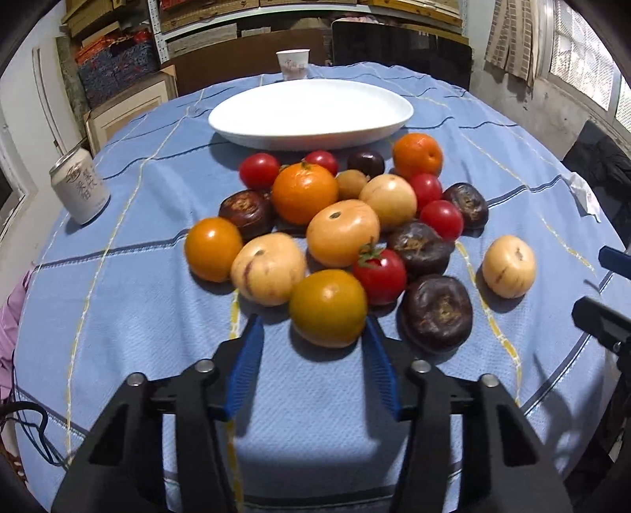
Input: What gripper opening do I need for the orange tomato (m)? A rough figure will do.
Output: 0.04
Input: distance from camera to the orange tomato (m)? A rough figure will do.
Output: 0.10
